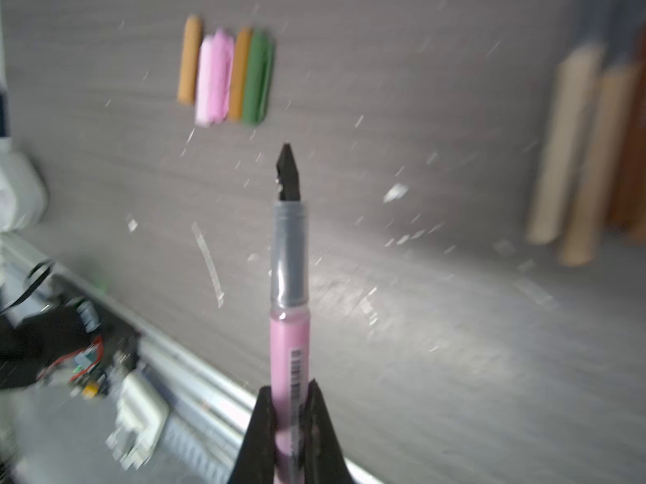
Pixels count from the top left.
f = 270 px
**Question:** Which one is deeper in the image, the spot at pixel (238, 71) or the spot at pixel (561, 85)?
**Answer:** the spot at pixel (238, 71)

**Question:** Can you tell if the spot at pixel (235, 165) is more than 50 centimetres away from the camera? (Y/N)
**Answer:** N

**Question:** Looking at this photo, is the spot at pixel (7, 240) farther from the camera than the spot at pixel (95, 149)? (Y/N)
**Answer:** Y

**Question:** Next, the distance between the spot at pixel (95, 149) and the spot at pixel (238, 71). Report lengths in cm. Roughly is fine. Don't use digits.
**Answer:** twenty-three centimetres

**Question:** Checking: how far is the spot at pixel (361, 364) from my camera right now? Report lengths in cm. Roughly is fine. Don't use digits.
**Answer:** twenty centimetres

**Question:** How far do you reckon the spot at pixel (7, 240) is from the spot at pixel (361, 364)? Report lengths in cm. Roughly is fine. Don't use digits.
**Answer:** sixty-four centimetres

